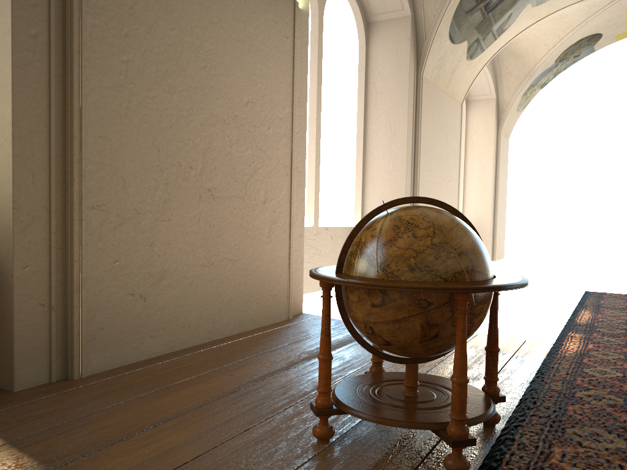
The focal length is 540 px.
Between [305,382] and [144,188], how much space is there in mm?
2178

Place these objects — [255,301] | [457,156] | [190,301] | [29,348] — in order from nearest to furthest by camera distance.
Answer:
[29,348]
[190,301]
[255,301]
[457,156]

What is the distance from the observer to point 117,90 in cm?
446

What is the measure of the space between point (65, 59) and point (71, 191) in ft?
3.28

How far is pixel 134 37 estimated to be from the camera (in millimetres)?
4587

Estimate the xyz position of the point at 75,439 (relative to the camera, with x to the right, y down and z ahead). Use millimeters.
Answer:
(-1366, 1110, 3117)

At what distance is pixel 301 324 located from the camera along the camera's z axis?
6.62 m

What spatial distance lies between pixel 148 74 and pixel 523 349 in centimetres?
448

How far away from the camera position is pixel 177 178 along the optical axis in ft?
16.7

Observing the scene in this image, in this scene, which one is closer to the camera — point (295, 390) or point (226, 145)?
point (295, 390)

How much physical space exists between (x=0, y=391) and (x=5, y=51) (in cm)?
242

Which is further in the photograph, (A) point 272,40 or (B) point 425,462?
(A) point 272,40

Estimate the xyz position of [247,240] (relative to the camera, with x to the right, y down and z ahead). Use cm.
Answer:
(-74, -6, 609)

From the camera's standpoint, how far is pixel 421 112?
1091 cm

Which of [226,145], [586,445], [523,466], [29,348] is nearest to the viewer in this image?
[523,466]

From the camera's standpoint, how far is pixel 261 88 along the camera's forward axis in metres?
6.18

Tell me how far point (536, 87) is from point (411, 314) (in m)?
17.4

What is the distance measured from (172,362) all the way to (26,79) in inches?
99.5

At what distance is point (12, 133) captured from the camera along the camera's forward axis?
3.81 metres

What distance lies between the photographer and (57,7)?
4060mm

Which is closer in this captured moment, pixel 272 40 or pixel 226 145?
pixel 226 145

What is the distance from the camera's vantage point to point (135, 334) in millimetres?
4738

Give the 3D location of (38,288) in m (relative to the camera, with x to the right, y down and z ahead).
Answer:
(-2.04, 0.32, 4.03)
